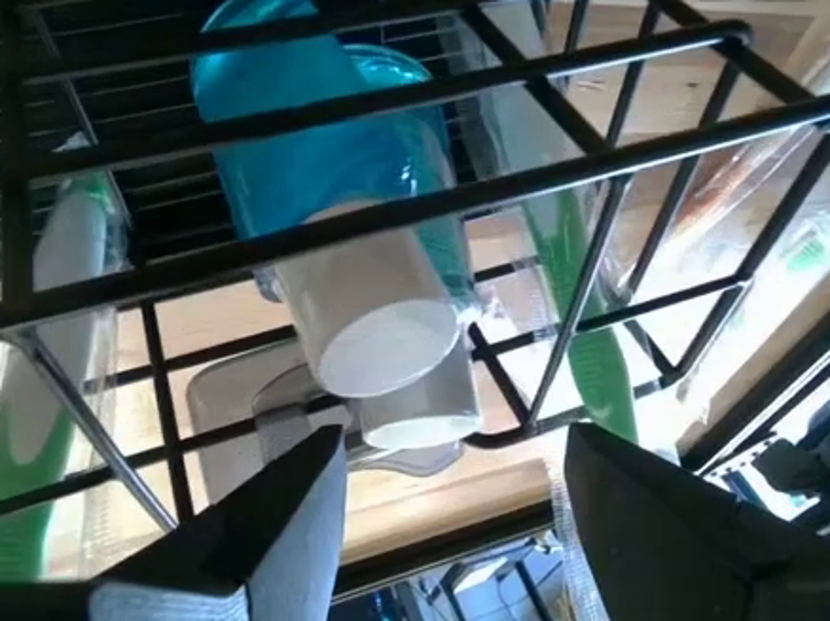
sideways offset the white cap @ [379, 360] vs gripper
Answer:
Measured left/right from the fingertips, the white cap @ [379, 360] sits 1.5 cm to the left.
